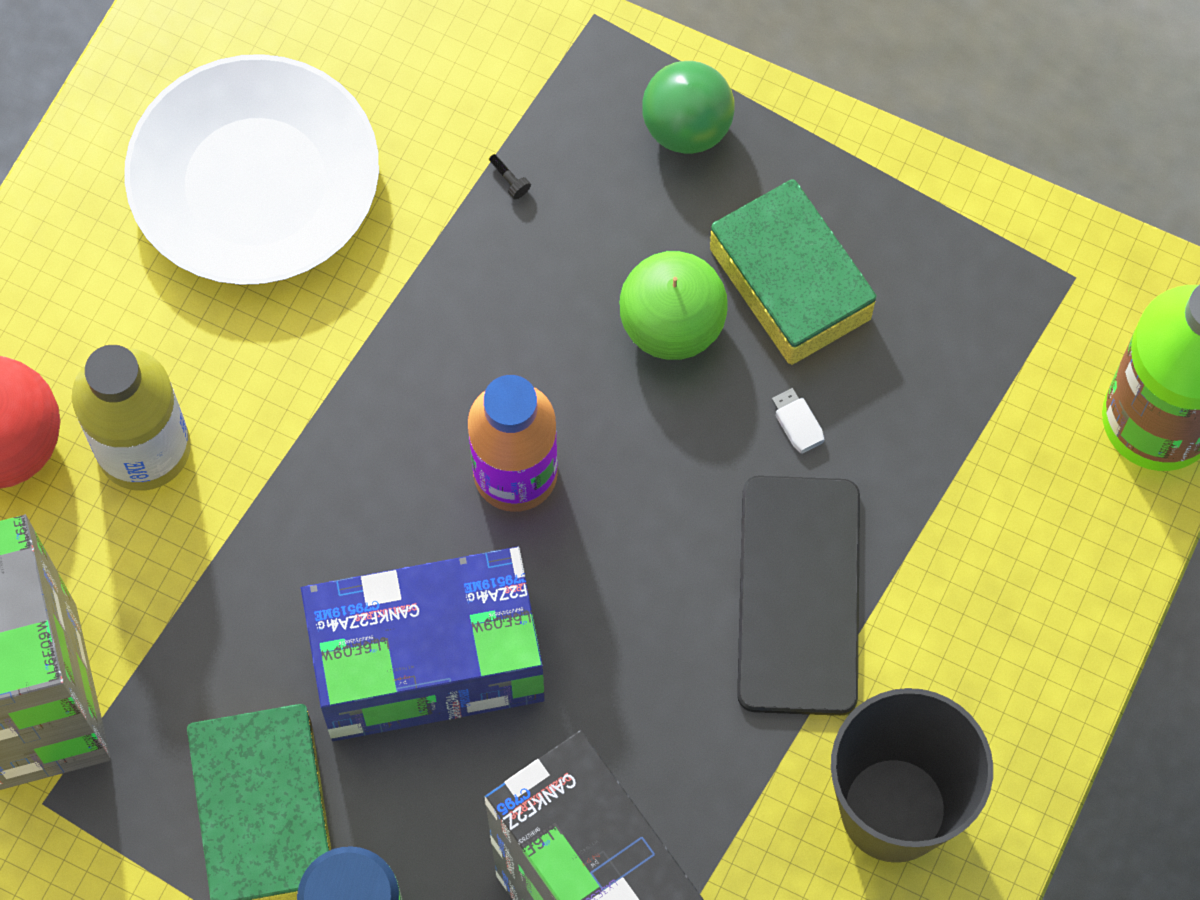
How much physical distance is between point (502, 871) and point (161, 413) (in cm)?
32.3

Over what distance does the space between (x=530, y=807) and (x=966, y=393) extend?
0.440 metres

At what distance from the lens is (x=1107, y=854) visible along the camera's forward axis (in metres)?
2.458

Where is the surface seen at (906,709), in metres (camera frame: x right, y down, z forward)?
(0.169, 0.143, 1.599)

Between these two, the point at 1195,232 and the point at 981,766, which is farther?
the point at 1195,232

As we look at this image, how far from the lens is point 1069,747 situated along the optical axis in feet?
5.483

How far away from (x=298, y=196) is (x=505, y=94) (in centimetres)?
14.6

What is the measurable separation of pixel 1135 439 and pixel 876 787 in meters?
0.256

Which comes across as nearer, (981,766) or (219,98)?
(981,766)

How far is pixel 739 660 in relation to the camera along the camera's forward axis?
168.1cm

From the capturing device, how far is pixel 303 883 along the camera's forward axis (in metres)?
1.509

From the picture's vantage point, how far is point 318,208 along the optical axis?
5.855 ft

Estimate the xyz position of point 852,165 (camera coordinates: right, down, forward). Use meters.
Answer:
(0.156, -0.176, 1.800)

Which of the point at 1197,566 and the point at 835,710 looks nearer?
the point at 835,710

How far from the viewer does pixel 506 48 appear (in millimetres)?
1828

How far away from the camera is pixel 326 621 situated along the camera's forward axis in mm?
1618

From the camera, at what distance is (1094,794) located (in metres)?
2.476

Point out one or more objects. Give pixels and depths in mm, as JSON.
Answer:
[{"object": "bolt", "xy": [515, 183], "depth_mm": 1780}, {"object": "plate", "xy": [251, 169], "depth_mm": 1794}]
